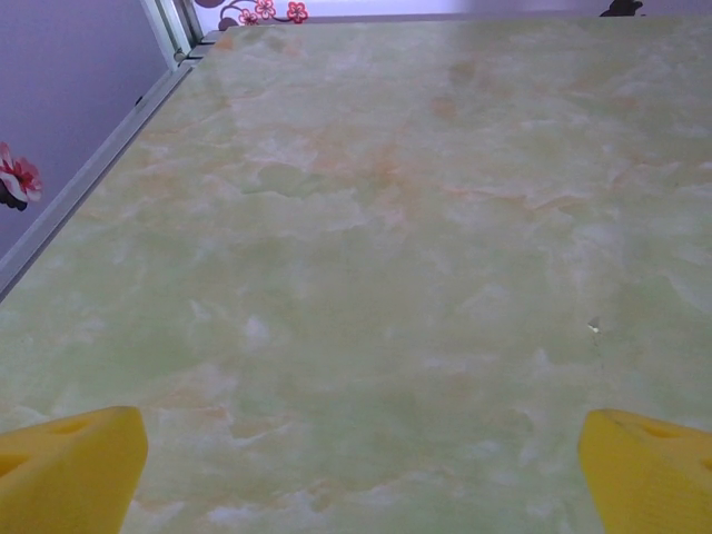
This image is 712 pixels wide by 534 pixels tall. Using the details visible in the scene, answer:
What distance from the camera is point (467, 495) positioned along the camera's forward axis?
140mm

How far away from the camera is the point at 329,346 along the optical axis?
0.18 metres

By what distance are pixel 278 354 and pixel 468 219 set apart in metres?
0.11

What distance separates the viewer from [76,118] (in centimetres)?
33.9

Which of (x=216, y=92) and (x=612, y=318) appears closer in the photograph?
(x=612, y=318)

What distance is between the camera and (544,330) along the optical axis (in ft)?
0.57

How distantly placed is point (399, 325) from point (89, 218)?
0.19 m

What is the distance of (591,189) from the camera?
0.22 metres

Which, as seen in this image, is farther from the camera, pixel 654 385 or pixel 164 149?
pixel 164 149

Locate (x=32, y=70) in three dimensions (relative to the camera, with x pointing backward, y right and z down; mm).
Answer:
(-303, -226, -137)

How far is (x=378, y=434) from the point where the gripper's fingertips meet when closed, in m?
0.07

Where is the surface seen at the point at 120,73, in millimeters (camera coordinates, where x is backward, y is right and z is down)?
(-379, -206, -169)

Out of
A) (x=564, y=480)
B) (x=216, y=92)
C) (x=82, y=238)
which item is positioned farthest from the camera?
(x=216, y=92)

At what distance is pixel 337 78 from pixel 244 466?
27.1 centimetres

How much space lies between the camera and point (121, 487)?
0.09m

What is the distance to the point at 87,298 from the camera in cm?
20.8

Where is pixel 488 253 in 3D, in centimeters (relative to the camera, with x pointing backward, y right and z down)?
(-20.2, 6.2, -0.6)

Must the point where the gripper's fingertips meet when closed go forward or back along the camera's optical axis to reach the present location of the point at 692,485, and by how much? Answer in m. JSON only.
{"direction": "back", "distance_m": 0.032}

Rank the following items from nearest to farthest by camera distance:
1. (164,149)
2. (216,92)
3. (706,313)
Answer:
(706,313) → (164,149) → (216,92)

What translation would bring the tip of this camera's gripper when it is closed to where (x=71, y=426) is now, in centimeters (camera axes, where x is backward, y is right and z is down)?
(1.5, -5.4, 0.0)

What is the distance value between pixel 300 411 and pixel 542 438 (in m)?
0.09

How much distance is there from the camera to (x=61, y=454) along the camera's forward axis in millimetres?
70

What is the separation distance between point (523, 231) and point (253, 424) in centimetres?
14.8

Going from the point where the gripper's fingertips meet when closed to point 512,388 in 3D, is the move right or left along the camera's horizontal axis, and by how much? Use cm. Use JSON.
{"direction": "right", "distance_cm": 5.6}

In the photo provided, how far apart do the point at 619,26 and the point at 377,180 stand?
25.1 cm

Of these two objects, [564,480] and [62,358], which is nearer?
[564,480]

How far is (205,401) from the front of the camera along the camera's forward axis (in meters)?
0.17
